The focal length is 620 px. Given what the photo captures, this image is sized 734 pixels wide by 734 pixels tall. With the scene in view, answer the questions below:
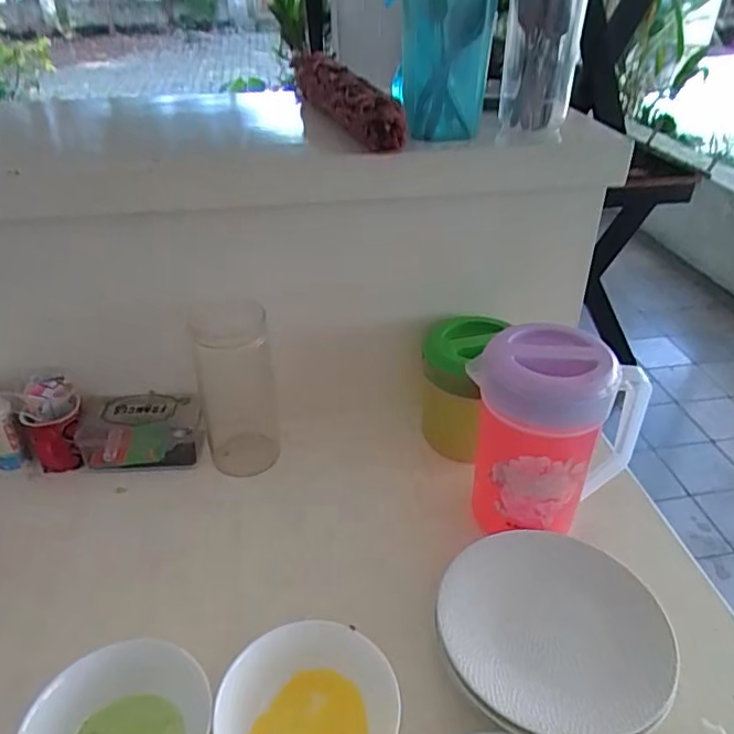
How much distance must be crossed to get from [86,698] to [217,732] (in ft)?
0.42

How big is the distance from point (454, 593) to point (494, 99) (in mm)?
652

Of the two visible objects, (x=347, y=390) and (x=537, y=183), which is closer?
(x=537, y=183)

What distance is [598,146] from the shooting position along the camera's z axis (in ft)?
2.53

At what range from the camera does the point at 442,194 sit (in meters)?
0.75

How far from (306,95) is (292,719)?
848 millimetres

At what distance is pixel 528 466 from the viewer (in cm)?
62.3

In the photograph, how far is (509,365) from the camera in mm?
606

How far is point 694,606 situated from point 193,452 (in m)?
0.60

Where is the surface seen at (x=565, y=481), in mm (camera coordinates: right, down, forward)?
(202, 116, 627)

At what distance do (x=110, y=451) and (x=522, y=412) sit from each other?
51.6 cm

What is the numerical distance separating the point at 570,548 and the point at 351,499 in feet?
0.85

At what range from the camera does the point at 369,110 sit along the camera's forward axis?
0.64 m

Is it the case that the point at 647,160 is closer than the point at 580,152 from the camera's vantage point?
No

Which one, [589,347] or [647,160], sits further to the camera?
[647,160]

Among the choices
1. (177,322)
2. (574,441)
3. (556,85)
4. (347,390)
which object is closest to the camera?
(574,441)

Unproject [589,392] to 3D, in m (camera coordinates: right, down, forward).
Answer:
(0.206, 0.024, 0.574)

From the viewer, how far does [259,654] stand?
21.02 inches

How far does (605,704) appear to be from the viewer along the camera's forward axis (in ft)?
1.62

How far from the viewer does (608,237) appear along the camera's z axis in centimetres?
214.4

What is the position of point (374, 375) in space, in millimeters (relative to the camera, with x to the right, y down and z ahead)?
(10, 12, 869)

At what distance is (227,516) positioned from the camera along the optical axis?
74.2 cm

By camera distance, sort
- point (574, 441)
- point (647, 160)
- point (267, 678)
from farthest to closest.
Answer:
point (647, 160) → point (574, 441) → point (267, 678)
